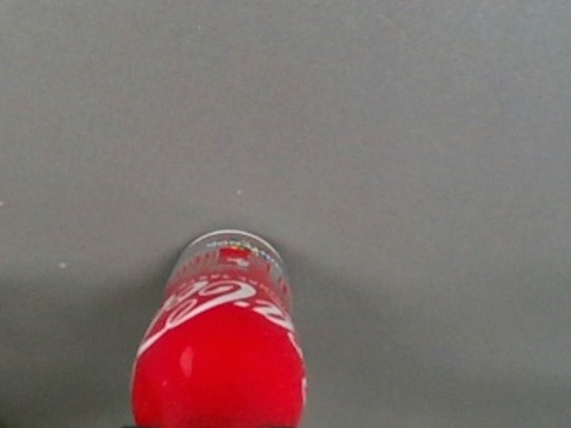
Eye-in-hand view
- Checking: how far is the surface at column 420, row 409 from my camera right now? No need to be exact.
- about 33 cm
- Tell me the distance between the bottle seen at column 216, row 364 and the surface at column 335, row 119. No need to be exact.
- about 15 cm
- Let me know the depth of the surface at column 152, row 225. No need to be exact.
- about 30 cm
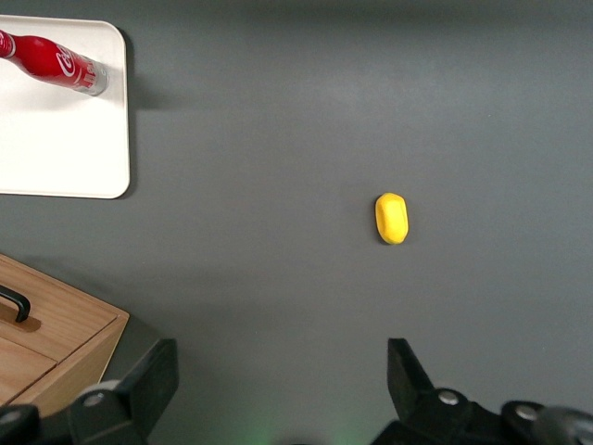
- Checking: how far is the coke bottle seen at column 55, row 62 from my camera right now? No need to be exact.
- about 44 cm
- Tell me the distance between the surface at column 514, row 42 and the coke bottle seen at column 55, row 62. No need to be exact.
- about 65 cm
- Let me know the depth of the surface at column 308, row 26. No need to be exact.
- about 54 cm
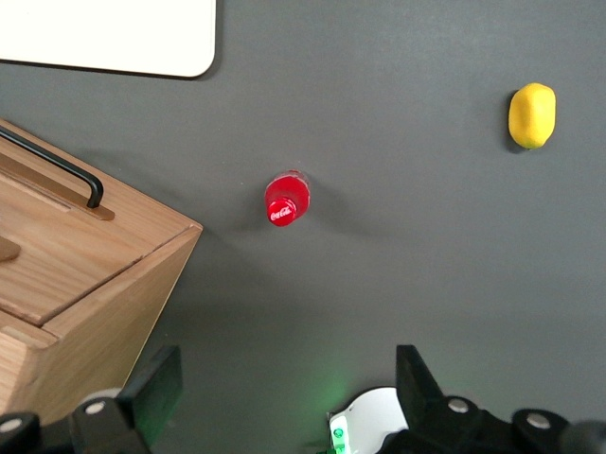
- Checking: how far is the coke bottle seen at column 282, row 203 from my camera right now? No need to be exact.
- about 34 cm
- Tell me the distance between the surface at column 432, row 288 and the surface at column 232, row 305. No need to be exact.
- about 31 cm
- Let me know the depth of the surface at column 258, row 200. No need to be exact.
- about 53 cm
